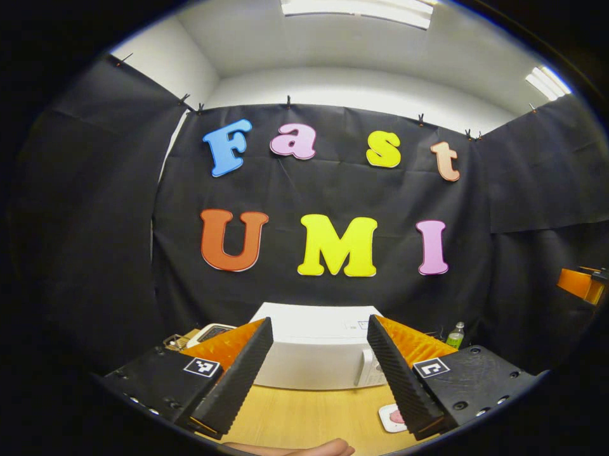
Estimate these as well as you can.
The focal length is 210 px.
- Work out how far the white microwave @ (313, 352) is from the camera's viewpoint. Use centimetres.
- The white microwave @ (313, 352) sits 37.3 cm from the camera.
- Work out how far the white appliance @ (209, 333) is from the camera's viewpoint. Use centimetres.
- The white appliance @ (209, 333) sits 48.0 cm from the camera.
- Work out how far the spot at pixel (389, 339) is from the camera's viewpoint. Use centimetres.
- The spot at pixel (389, 339) sits 9.6 cm from the camera.
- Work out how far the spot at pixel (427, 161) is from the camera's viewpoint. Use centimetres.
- The spot at pixel (427, 161) sits 81.5 cm from the camera.
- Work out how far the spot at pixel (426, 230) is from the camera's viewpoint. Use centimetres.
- The spot at pixel (426, 230) sits 75.9 cm from the camera.
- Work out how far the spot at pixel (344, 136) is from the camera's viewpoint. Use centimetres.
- The spot at pixel (344, 136) sits 85.3 cm from the camera.
